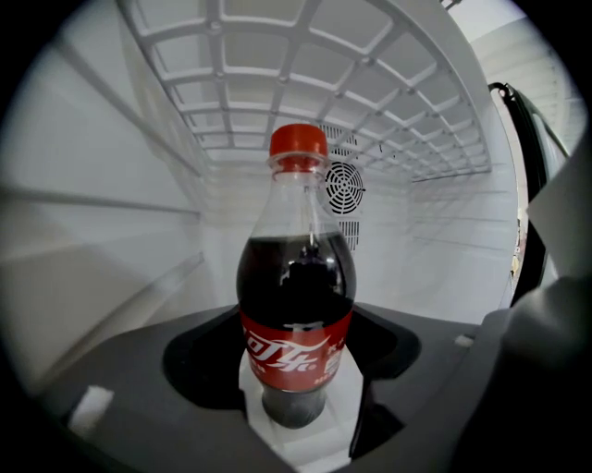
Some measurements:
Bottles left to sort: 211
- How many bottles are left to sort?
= There are 211 bottles left to sort.
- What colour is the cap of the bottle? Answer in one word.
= Red
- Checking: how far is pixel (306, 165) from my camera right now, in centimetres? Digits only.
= 8.9
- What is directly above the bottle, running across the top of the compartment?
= A white grid rack
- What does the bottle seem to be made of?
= Clear plastic
